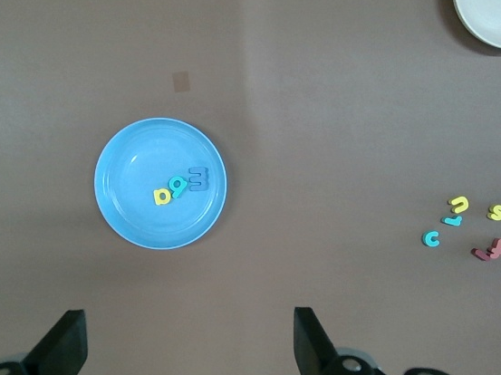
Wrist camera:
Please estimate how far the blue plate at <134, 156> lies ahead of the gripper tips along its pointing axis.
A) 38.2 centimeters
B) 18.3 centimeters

A) 38.2 centimeters

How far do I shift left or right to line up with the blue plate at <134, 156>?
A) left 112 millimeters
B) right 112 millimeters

A) left 112 millimeters

